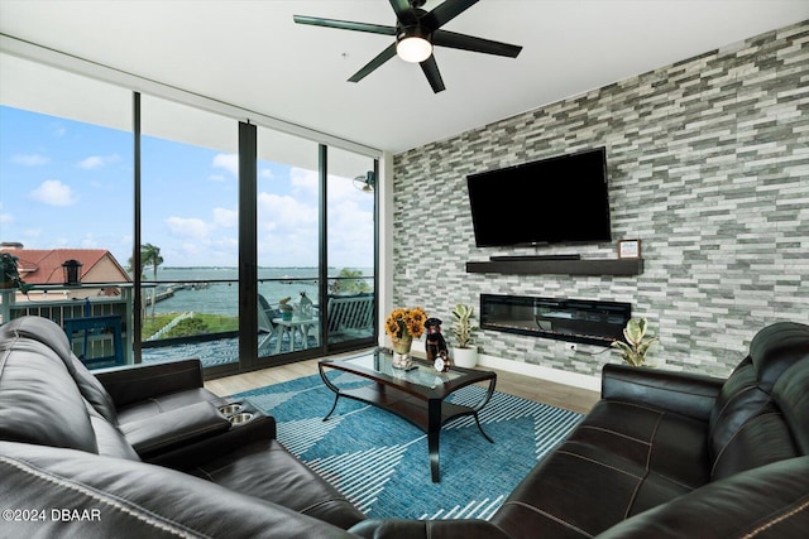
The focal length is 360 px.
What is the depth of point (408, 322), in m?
2.676
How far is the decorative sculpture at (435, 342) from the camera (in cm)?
276.8
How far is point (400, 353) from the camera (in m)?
2.682
